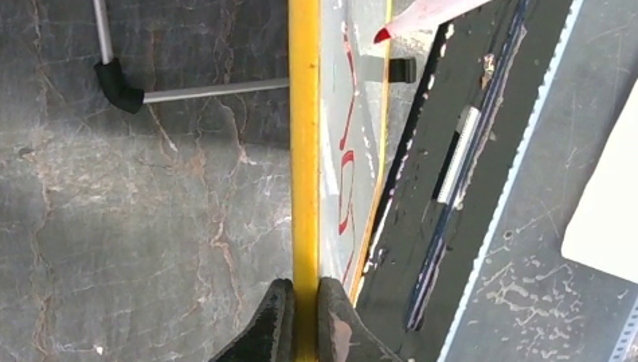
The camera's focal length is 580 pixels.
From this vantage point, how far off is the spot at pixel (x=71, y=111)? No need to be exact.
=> 25 cm
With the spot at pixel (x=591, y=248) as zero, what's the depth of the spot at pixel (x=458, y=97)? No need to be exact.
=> -17 cm
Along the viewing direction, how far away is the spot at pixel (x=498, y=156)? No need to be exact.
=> 44 cm
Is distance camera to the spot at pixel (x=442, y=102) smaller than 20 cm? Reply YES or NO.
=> NO
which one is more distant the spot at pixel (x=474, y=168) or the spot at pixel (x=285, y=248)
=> the spot at pixel (x=474, y=168)
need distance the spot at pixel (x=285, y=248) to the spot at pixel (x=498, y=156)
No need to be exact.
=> 19 cm
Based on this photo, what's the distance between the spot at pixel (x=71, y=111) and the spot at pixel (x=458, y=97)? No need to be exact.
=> 25 cm
